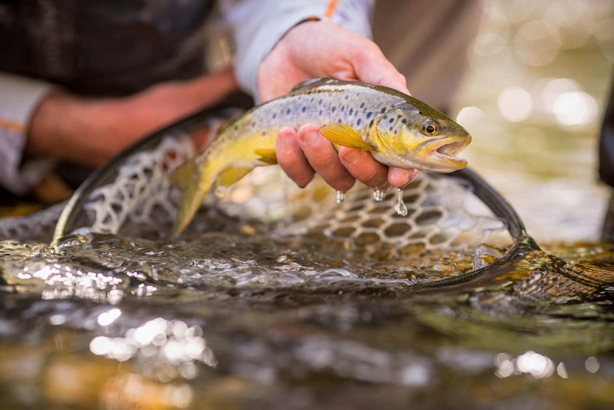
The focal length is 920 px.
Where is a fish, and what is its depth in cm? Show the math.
Position in the image: (337, 123)
Endpoints: (172, 172), (448, 117)
Apparent size = √((448 - 172)² + (172 - 117)²) = 281 px
Real size ≈ 20.0 cm
Distance from the camera = focal length × real size / apparent size = 920 × 20.0 / 281 = 65.5 cm
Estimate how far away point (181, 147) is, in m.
0.831
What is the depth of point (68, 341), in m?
0.539
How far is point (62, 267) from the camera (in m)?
0.603
